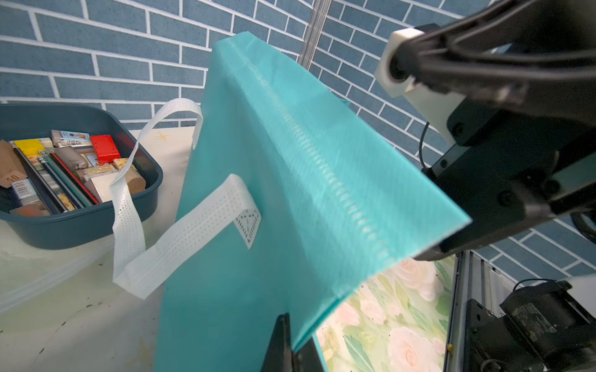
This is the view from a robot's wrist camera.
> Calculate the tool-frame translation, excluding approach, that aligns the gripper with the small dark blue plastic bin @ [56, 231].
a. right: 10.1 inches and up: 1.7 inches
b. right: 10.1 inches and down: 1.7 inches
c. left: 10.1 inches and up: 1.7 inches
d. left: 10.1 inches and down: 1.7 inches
d
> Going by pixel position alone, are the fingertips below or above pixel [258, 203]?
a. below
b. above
a
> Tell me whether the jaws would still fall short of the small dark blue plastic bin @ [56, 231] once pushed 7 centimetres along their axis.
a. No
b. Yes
b
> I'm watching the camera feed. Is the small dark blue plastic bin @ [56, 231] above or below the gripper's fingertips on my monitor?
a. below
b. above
b
